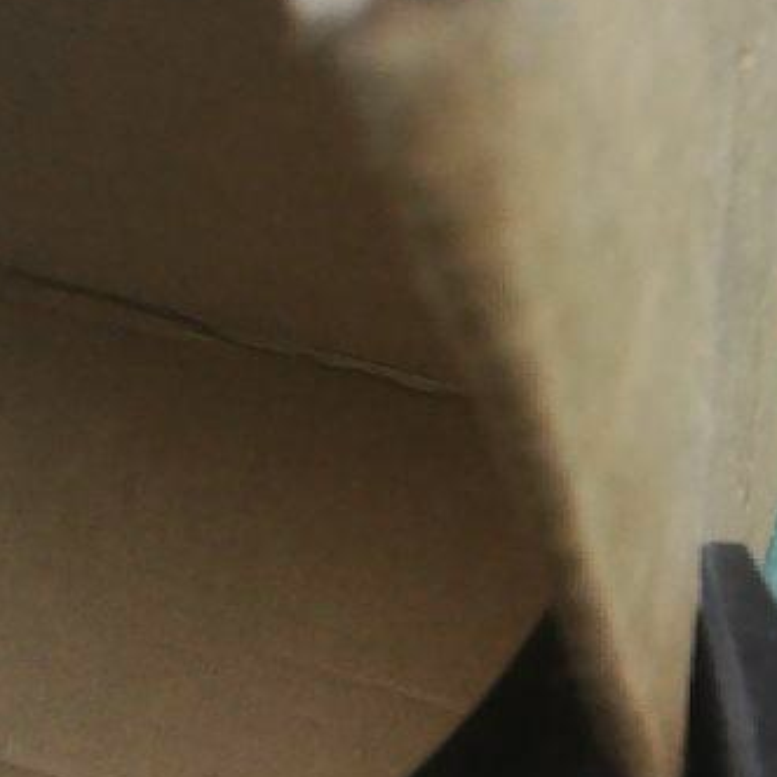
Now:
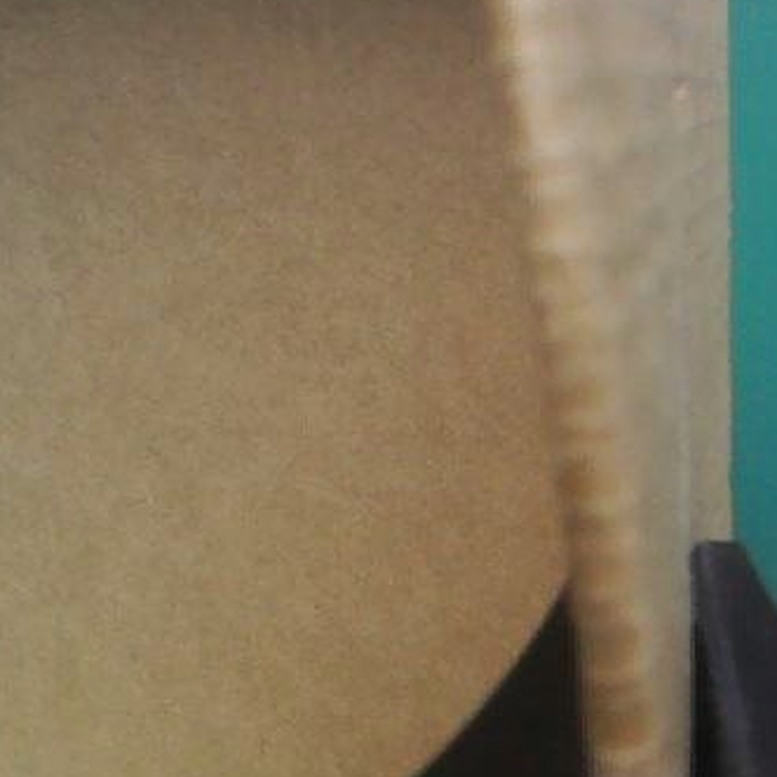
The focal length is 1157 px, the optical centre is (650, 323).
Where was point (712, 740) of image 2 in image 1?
on the gripper
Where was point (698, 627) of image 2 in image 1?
on the gripper
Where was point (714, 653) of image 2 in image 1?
on the gripper
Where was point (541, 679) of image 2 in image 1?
on the gripper
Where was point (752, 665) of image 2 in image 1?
on the gripper
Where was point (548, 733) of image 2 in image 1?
on the gripper
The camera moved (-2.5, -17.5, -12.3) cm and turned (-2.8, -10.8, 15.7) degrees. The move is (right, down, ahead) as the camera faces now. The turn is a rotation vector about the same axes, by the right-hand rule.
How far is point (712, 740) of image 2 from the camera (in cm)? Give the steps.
In image 1: it moves with the camera, so can't triangulate
Estimated depth ~ 8.7 cm
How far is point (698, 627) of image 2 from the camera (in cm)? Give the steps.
In image 1: it moves with the camera, so can't triangulate
Estimated depth ~ 10.0 cm
